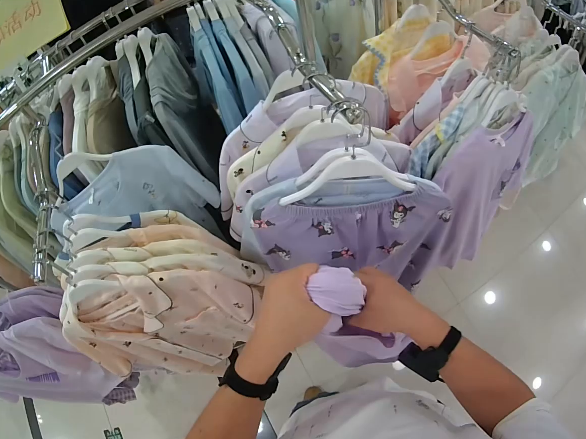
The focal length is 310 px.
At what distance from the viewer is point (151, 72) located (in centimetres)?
61.2

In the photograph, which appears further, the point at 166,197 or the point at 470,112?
the point at 166,197

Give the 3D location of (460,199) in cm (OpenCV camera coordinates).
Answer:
(41.2, -4.7, 68.6)

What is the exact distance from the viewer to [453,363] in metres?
0.329

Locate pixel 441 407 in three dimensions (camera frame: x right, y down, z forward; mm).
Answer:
(243, 308, 398)

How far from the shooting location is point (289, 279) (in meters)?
0.352

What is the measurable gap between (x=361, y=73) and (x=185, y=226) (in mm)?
520

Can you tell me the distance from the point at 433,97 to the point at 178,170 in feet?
1.948

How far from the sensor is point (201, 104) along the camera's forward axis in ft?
2.796

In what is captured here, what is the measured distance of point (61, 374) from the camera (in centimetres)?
66.3

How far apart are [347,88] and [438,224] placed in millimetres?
331

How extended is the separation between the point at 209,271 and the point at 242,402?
0.309m

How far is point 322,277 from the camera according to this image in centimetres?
34.9

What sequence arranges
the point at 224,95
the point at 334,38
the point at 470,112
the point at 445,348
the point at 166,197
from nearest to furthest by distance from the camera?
the point at 445,348
the point at 470,112
the point at 224,95
the point at 166,197
the point at 334,38

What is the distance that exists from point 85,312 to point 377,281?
55.1 cm

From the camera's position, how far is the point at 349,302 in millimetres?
370

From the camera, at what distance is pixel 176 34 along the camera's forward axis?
4.700ft

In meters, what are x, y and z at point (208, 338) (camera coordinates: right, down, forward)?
(-0.249, 0.355, 0.850)

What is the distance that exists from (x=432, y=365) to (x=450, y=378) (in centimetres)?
3.5

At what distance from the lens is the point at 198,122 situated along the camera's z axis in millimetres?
880

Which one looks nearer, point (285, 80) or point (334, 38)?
point (285, 80)

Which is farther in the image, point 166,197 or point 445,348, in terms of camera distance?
point 166,197

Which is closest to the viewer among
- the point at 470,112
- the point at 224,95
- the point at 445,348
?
the point at 445,348
